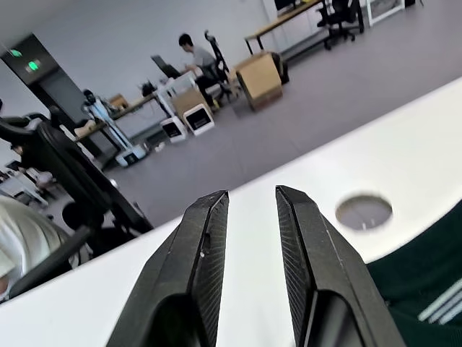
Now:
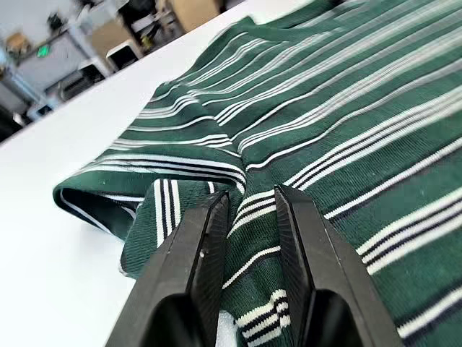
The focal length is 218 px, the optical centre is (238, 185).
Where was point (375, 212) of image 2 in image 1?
out of view
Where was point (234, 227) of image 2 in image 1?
out of view
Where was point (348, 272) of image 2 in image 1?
on the gripper
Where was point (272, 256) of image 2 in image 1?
out of view
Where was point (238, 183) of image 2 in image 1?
out of view
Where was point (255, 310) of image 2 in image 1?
out of view
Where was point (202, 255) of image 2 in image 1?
on the gripper
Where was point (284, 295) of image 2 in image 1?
out of view
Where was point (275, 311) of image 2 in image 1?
out of view
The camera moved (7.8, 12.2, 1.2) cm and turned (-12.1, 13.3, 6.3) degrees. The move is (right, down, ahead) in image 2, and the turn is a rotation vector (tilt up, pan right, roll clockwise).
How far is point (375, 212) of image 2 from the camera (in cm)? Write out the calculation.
In image 1: out of view, so can't triangulate
Depth by eye ≈ 8.6 cm
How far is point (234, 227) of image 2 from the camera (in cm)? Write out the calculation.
In image 1: out of view, so can't triangulate
Depth by eye ≈ 9.7 cm
